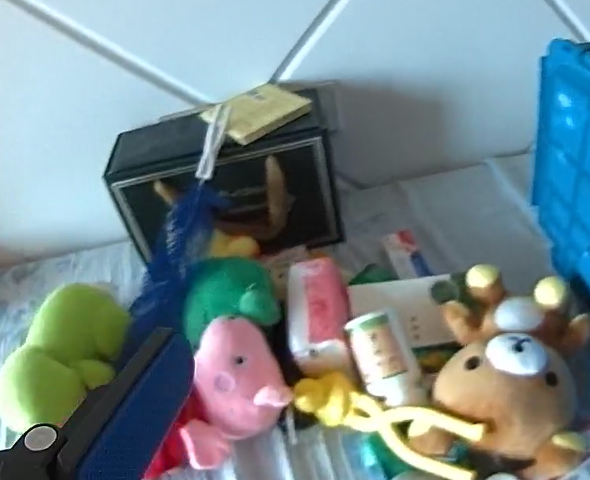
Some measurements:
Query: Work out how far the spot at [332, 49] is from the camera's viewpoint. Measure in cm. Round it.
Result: 62 centimetres from the camera.
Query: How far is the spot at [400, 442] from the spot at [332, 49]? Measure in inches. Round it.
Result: Somewhere around 19 inches.
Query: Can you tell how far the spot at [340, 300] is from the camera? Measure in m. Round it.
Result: 0.49 metres from the camera.
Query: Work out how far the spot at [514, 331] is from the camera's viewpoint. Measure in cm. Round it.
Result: Approximately 41 centimetres.
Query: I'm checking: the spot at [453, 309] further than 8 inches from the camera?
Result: Yes
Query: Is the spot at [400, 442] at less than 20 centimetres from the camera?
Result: No
